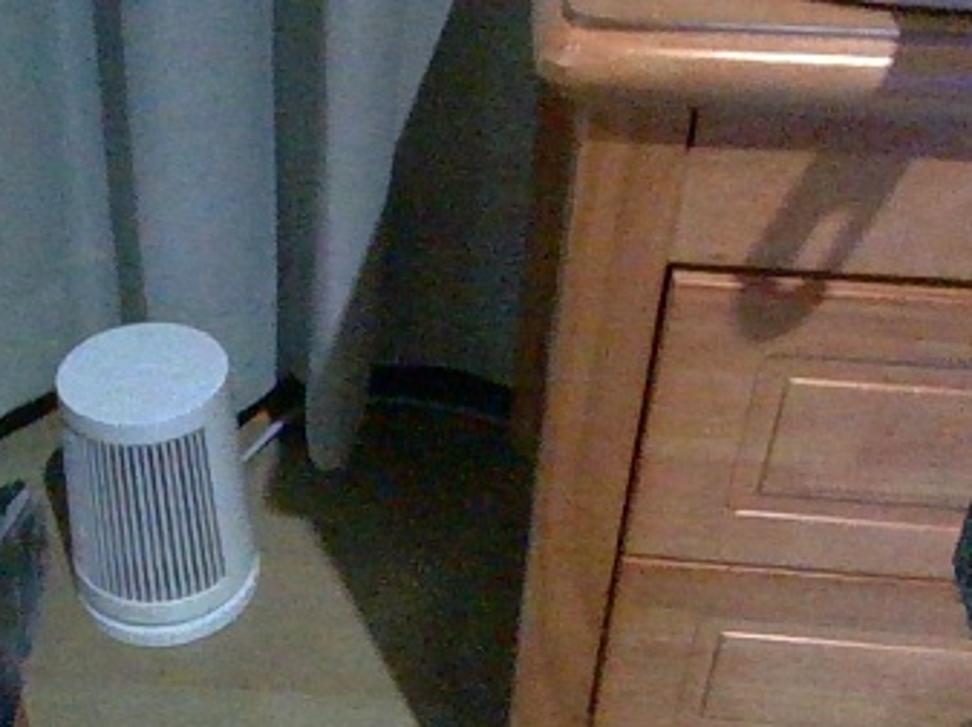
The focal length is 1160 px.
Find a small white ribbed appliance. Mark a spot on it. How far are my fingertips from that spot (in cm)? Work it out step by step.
Where the fingertips would meet: at (497, 533), depth ≈ 10.2 cm
Small white ribbed appliance: at (162, 549), depth ≈ 76.6 cm
Forward = object depth − fingertip depth = 76.6 − 10.2 = 66.4 cm
Right of the fingertips ≈ -16.4 cm
Down from the fingertips ≈ 15.1 cm
Distance = √(forward² + right² + down²) = √(66.4² + (-16.4)² + 15.1²) = 70.0 cm
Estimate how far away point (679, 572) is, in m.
0.51
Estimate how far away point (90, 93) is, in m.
0.81
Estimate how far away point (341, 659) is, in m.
0.77
